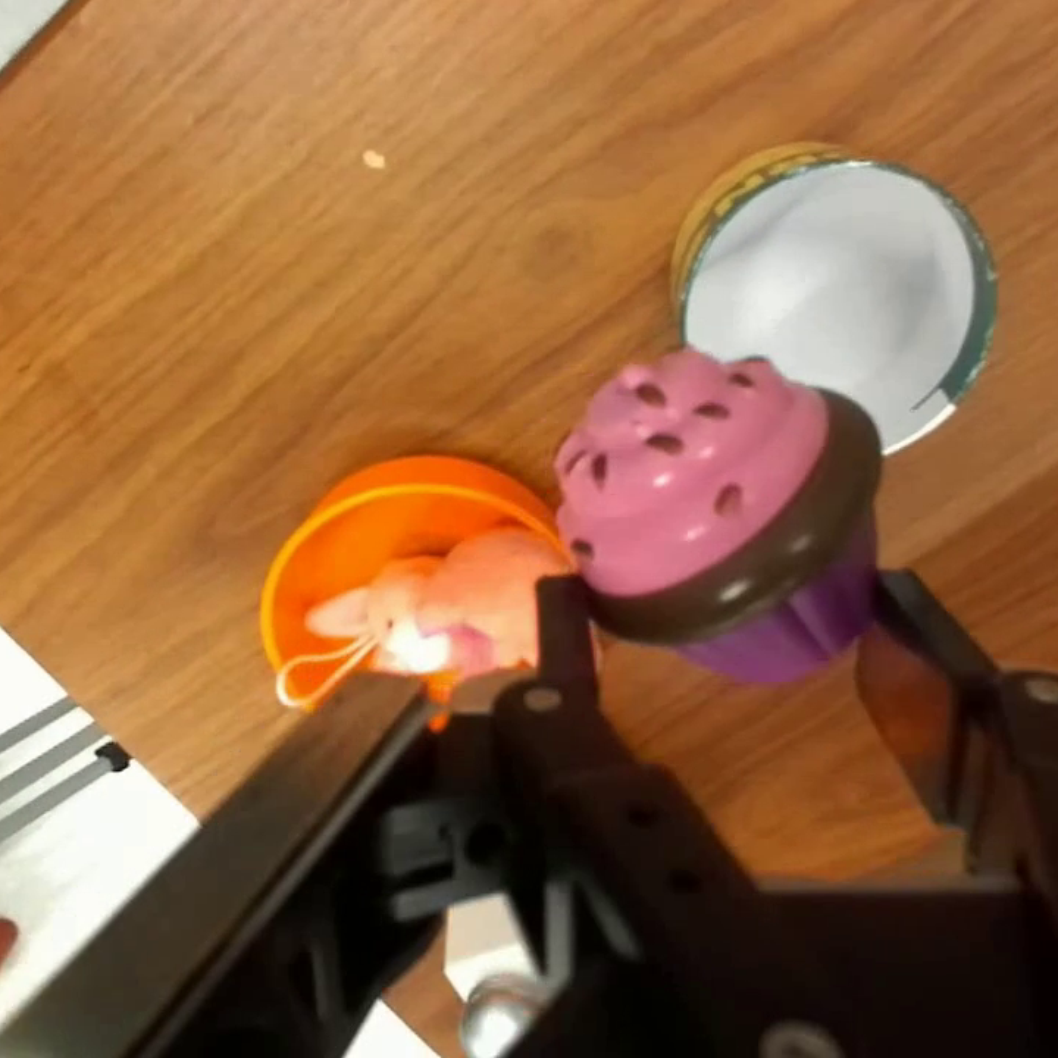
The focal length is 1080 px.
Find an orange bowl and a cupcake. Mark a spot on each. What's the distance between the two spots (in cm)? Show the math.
Orange bowl: at (419, 501), depth ~ 29.2 cm
Cupcake: at (719, 457), depth ~ 15.1 cm
Gap across the image ~ 5.8 cm
Depth gap = 29.2 - 15.1 = 14.1 cm
Straight-line distance = sqrt(gap across the image**2 + depth gap**2) = sqrt(5.8**2 + 14.1**2) = 15.2 cm
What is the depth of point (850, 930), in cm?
8.8
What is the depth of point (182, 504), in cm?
31.6
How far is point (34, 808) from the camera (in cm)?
113.8
